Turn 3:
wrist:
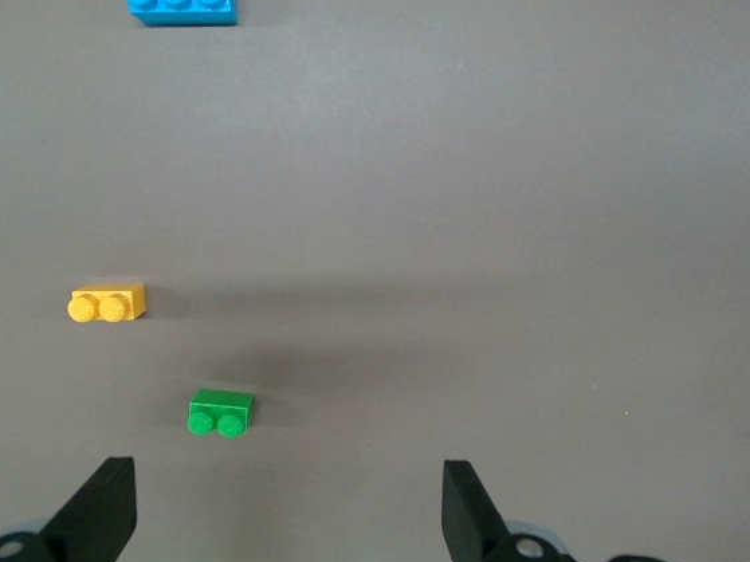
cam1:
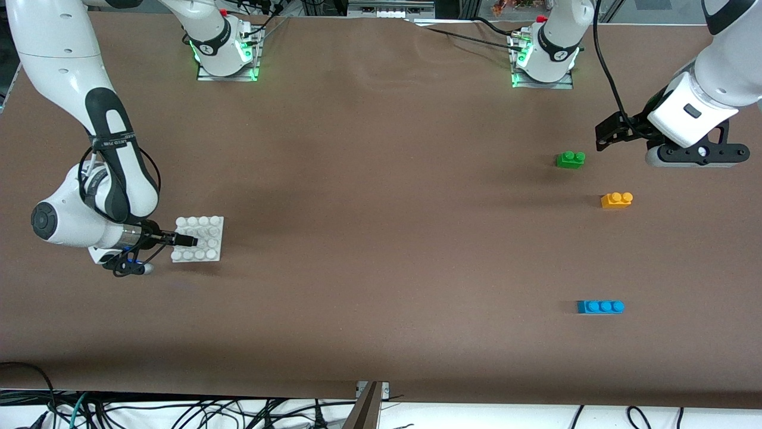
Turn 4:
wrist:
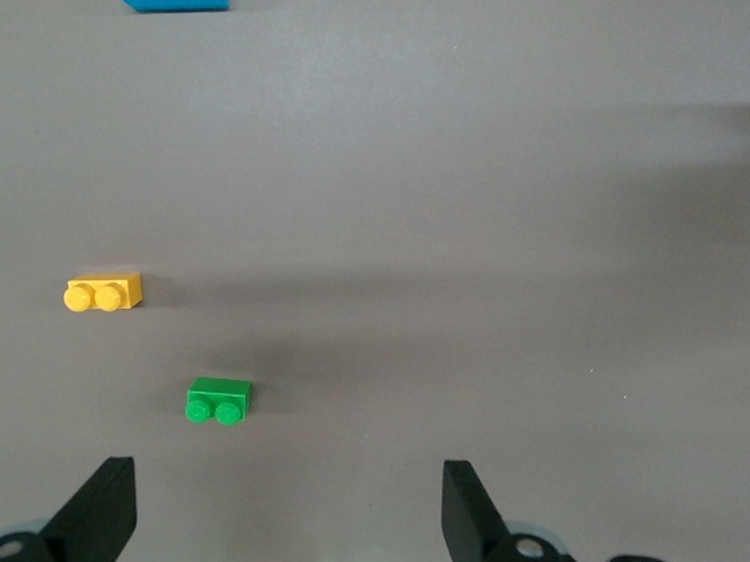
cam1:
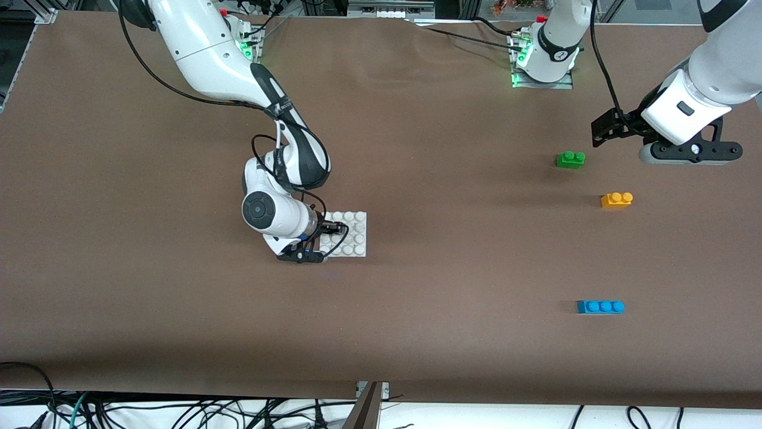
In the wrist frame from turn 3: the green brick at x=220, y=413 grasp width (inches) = 2.6
